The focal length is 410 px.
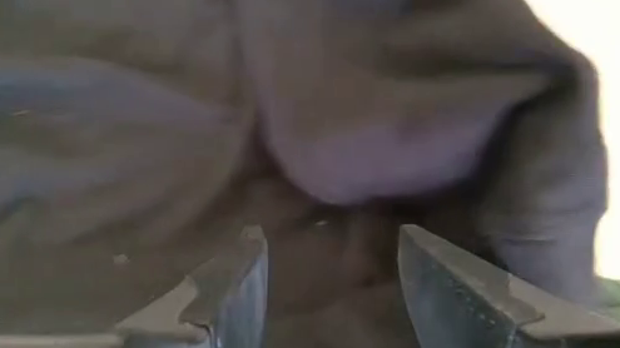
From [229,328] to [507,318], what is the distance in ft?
0.143

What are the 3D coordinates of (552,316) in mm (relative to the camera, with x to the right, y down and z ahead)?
(37, 22, 63)

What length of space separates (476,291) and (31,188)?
0.193 metres

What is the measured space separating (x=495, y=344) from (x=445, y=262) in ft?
0.066

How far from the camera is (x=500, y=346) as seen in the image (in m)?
0.064

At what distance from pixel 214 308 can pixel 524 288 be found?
53 millimetres

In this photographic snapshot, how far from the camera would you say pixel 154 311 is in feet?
0.205

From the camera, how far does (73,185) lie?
184 millimetres

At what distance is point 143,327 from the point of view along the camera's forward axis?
0.185 feet

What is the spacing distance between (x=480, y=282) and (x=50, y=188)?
187 mm

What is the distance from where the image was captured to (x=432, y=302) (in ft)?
0.281

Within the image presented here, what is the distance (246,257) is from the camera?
0.275 feet

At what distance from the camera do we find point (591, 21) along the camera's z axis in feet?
0.744

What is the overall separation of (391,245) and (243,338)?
0.110 m

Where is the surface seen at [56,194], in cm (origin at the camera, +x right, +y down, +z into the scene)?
(-11.7, 1.0, 18.3)

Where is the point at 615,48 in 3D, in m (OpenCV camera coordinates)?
(0.163, -0.067, 0.225)

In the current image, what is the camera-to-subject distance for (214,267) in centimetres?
7.9

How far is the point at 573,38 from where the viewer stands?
22.4 cm

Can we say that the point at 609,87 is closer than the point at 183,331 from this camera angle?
No
